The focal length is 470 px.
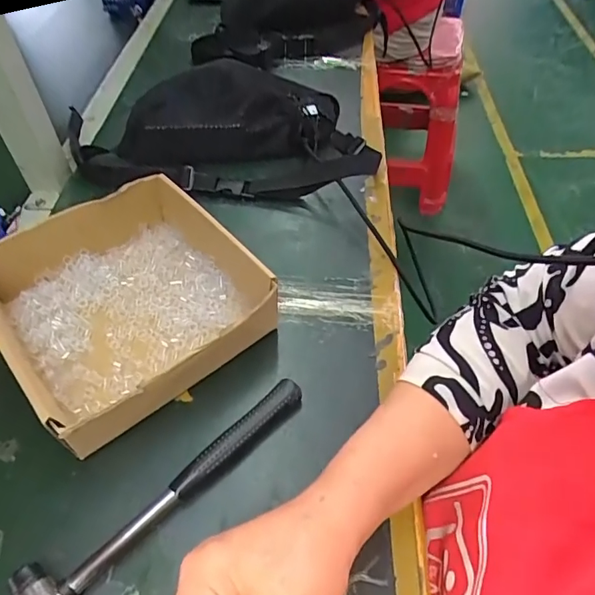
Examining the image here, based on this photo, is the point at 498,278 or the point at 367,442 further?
the point at 498,278

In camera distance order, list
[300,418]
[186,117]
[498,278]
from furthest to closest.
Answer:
[186,117], [300,418], [498,278]

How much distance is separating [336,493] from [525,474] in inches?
4.10

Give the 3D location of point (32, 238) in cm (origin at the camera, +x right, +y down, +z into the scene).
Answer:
(-25.0, -5.5, 43.8)

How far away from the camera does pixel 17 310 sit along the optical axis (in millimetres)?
422

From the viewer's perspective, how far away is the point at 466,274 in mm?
1437

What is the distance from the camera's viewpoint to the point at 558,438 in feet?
0.827

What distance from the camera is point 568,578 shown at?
0.213 meters

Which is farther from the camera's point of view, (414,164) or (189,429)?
(414,164)

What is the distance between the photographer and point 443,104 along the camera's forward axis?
1225mm

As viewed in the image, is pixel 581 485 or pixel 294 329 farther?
pixel 294 329

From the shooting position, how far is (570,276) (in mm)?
298

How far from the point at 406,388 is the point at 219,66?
0.436 m

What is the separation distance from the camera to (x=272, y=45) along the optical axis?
71.1 centimetres

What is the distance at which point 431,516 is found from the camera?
0.347m

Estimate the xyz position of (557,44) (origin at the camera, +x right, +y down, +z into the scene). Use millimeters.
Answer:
(1185, -1156, 2233)

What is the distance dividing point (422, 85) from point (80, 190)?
942 millimetres

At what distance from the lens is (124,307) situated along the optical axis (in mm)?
442

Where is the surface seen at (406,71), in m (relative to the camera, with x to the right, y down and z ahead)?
(0.257, -0.537, 1.148)

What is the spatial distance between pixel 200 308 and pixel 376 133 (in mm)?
414

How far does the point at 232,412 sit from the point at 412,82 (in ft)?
3.412

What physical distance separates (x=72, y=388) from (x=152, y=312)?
96 millimetres

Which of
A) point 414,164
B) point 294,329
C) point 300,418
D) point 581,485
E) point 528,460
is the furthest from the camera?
point 414,164
